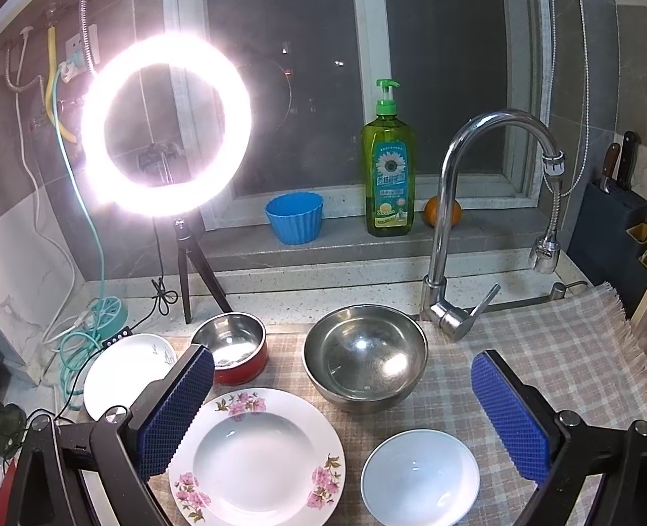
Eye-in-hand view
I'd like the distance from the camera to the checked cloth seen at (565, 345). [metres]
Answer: Roughly 0.360 metres.
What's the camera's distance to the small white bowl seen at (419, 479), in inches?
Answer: I'd estimate 10.0 inches.
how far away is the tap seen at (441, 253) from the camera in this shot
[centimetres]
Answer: About 39.4 centimetres.
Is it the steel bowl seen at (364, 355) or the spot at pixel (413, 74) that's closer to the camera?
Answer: Looks like the steel bowl seen at (364, 355).
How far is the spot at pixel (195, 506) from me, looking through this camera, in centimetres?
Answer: Close to 23.3 centimetres.
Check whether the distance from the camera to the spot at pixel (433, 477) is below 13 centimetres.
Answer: no
